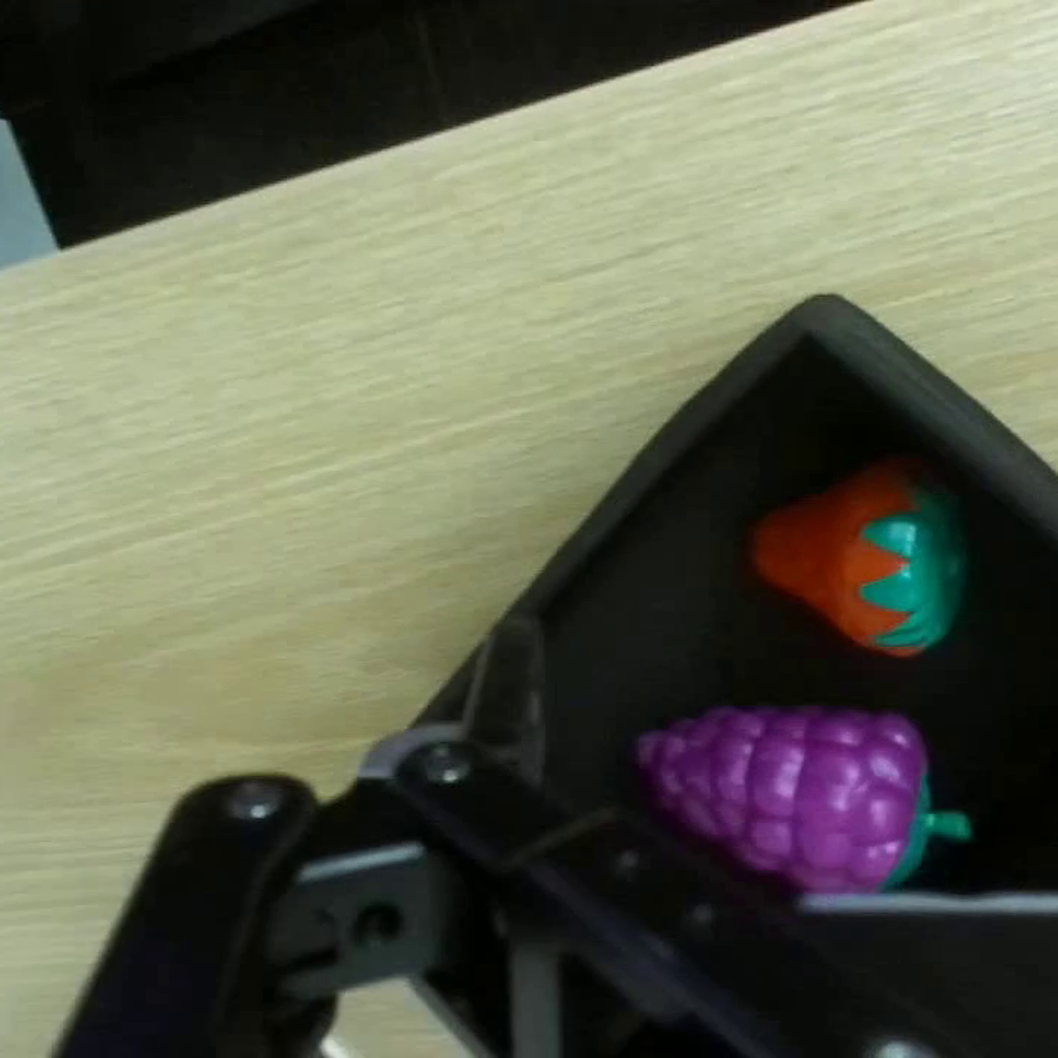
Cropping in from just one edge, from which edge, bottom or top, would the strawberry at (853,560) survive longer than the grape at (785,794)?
bottom

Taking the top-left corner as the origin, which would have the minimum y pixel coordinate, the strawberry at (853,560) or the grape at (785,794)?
the strawberry

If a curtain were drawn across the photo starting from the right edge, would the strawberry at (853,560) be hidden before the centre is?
yes

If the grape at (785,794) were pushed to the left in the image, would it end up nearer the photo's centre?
yes

